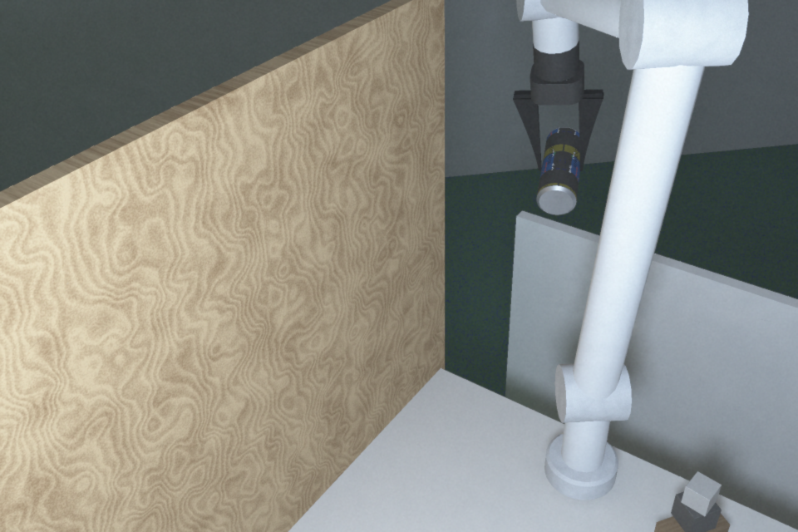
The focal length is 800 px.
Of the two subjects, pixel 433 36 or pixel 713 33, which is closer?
pixel 713 33

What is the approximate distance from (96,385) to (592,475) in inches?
25.01

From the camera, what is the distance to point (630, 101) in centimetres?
67.5

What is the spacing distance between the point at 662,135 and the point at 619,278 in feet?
0.577

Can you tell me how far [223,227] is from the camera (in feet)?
2.392

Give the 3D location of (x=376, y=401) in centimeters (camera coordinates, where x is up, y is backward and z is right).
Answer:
(-18.5, -109.6, -3.0)

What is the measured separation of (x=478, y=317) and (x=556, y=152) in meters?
1.713

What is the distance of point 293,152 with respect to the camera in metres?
0.778

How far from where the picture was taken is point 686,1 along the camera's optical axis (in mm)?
592

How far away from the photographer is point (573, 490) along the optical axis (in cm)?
102.1

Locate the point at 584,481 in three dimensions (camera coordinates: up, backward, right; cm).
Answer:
(-27.3, -101.3, 23.5)

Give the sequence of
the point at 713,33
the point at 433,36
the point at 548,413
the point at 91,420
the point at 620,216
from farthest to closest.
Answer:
the point at 548,413 → the point at 433,36 → the point at 620,216 → the point at 91,420 → the point at 713,33

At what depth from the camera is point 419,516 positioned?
40.20 inches

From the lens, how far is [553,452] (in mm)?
1053

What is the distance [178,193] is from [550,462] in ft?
2.033

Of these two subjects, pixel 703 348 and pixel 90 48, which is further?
pixel 90 48

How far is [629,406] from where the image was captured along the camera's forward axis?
94.5 centimetres

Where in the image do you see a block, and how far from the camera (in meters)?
[701, 494], 0.925 meters
